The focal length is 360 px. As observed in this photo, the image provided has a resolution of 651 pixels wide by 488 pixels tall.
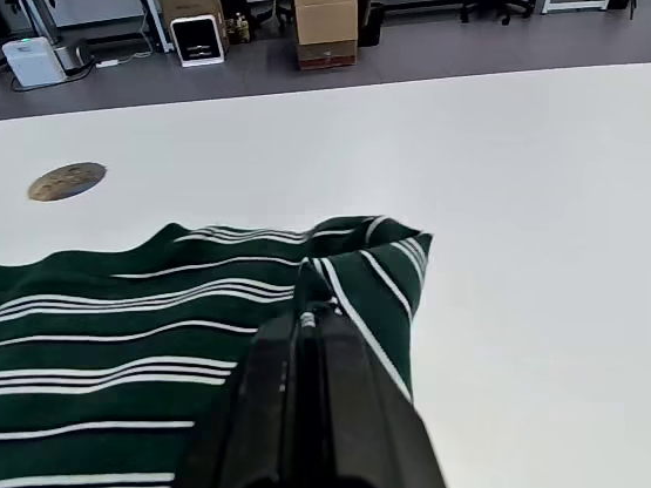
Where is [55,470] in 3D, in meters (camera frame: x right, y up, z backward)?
(-0.102, -0.085, -0.123)

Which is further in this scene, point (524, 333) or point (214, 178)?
point (214, 178)

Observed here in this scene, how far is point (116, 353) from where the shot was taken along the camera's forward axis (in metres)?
0.163

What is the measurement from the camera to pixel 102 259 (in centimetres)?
20.8

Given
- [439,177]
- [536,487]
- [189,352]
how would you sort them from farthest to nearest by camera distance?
[439,177] → [189,352] → [536,487]

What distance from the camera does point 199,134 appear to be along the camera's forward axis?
34.3 centimetres

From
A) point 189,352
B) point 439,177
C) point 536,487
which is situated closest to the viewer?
point 536,487

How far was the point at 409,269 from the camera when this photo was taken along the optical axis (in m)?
0.143

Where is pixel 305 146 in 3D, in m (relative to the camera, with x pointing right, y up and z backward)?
(-0.017, 0.083, -0.315)

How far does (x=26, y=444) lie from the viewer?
13.1 centimetres

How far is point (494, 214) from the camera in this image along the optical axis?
0.777 ft

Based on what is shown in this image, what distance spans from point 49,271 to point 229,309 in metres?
0.111

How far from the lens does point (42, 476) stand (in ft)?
0.399

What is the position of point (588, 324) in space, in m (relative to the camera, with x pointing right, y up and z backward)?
(0.127, -0.039, -0.171)

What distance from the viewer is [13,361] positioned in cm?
15.9

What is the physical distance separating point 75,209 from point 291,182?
0.165 meters

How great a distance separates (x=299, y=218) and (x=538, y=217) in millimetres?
153

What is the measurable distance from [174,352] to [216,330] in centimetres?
2.1

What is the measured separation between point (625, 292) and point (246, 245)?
0.673ft

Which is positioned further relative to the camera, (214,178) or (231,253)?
(214,178)

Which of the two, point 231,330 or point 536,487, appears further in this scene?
point 231,330

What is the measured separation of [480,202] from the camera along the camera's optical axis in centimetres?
24.7

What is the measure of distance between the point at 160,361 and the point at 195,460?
0.119 metres
